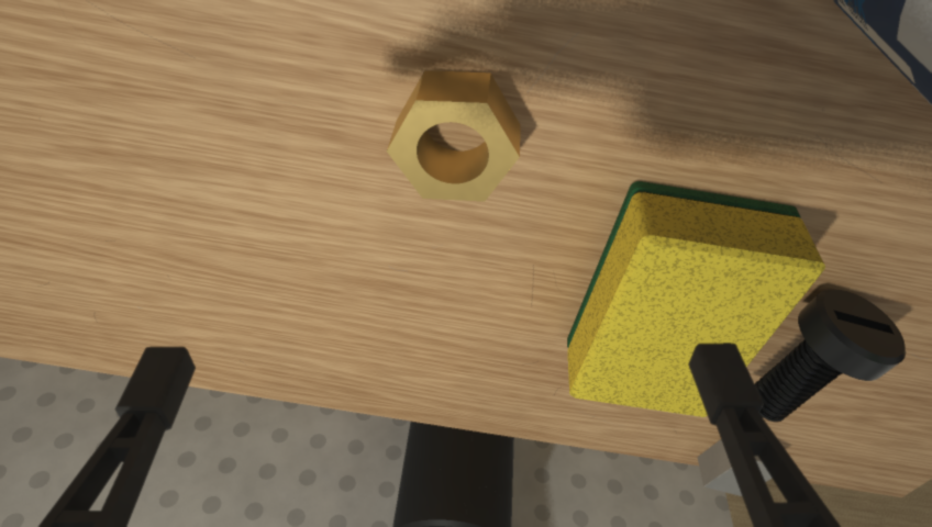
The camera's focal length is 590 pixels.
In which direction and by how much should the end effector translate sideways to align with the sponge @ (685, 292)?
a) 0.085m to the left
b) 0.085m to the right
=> b) 0.085m to the right
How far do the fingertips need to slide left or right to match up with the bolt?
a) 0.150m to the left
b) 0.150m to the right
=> b) 0.150m to the right
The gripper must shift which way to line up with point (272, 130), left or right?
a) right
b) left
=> b) left
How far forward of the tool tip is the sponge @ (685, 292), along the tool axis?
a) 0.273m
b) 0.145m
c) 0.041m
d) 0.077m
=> d) 0.077m
